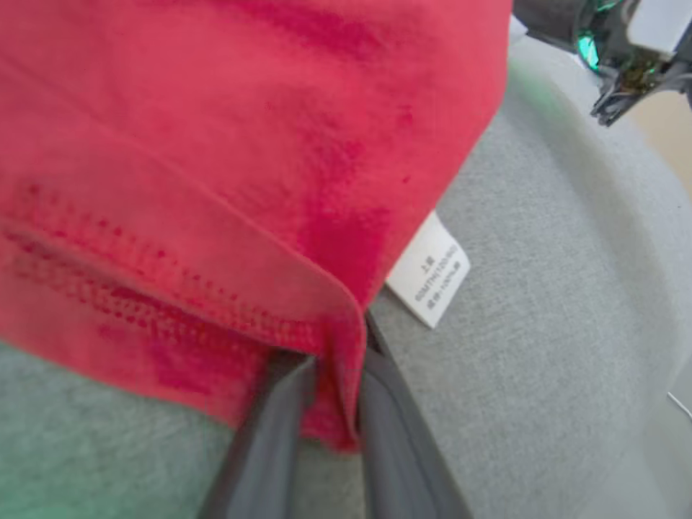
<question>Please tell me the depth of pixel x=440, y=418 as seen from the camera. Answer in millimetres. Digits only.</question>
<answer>101</answer>
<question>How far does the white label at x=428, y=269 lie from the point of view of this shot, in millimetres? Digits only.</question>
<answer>107</answer>
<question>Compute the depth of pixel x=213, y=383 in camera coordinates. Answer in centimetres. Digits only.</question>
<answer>7</answer>
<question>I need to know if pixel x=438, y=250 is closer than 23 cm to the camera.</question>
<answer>Yes</answer>
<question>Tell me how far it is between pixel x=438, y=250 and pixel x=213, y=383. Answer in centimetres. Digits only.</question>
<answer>7</answer>
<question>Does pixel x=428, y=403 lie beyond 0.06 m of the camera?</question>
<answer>Yes</answer>
